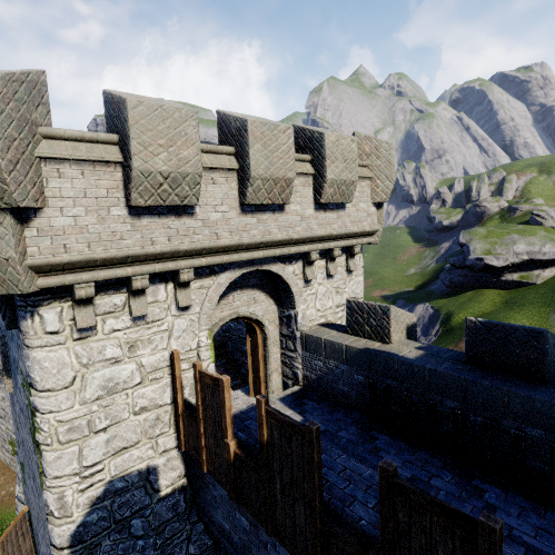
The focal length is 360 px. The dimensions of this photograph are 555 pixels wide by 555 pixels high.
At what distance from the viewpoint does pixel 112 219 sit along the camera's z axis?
6236 millimetres

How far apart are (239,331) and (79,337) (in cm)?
922

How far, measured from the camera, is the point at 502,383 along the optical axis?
672 cm

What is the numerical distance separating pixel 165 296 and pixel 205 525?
5292mm

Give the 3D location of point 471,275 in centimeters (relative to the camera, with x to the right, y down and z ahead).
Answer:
(2490, -41, 4713)

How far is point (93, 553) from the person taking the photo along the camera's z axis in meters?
7.04

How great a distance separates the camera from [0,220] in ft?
16.7

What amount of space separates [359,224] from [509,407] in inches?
246

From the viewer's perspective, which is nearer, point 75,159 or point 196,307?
point 75,159

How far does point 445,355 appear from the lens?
811cm

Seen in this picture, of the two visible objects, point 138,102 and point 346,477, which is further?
point 138,102

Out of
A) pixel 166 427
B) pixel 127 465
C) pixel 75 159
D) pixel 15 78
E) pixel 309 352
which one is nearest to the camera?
pixel 15 78

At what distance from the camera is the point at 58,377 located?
633cm

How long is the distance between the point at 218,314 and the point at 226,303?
364mm

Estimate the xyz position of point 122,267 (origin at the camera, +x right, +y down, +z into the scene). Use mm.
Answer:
(-2916, -199, 6572)

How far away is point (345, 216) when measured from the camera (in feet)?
34.9

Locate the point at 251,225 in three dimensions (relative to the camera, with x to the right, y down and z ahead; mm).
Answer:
(-616, -1250, 8338)

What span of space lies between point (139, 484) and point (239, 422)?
2.72m

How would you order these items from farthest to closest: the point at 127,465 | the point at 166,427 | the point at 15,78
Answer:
1. the point at 166,427
2. the point at 127,465
3. the point at 15,78

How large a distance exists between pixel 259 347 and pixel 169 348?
132 inches

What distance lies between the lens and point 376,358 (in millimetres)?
8455

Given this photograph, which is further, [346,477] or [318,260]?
[318,260]

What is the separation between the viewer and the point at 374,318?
9086mm
